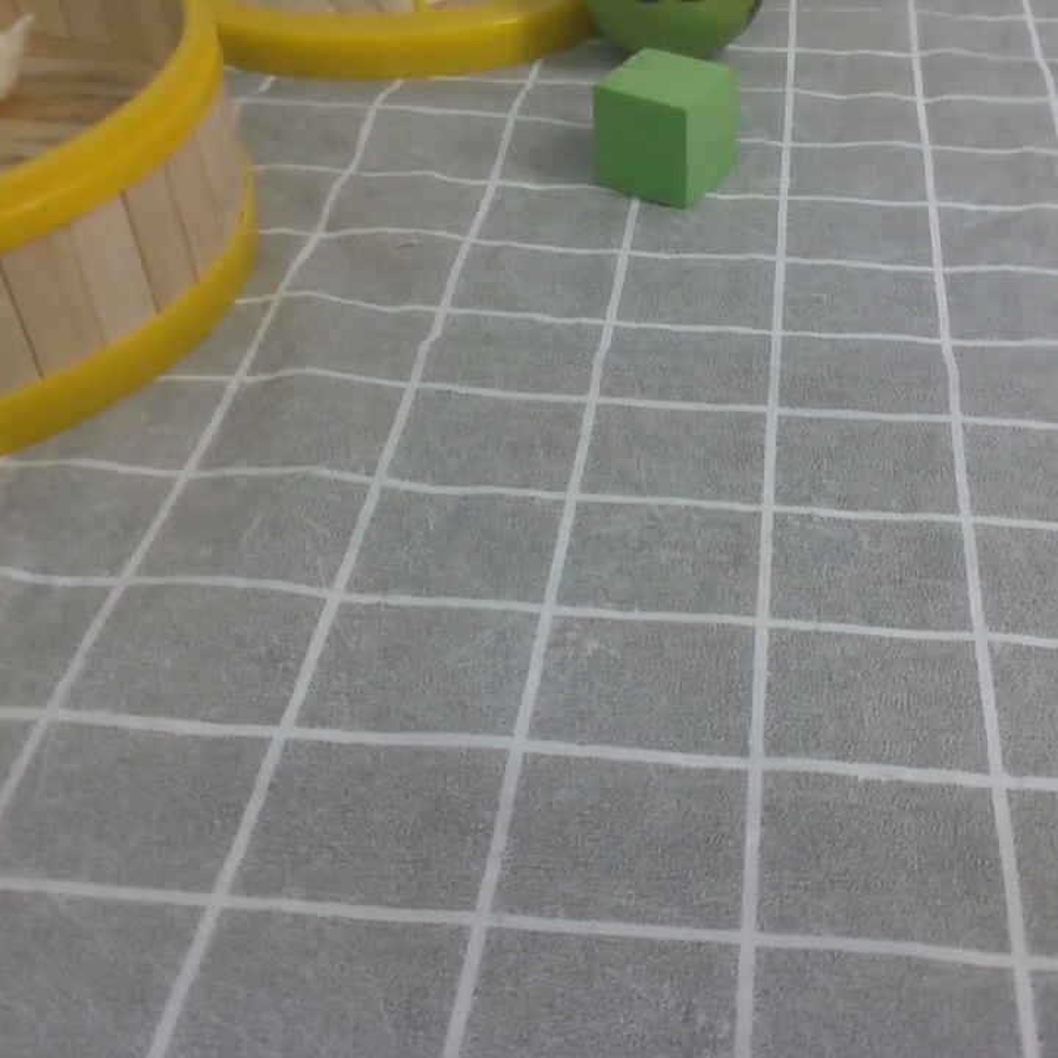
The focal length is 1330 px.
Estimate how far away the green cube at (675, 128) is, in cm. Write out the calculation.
True span ≈ 4.8 cm
Edges: (594, 125), (737, 131)
Span in pixels = √((737 - 594)² + (131 - 125)²) = 143 px
Distance from the camera = focal length · true span / span in pixels = 1330 · 4.8 / 143 = 44.6 cm
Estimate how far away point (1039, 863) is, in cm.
25.6
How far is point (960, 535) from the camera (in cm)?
32.6
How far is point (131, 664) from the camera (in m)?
0.30
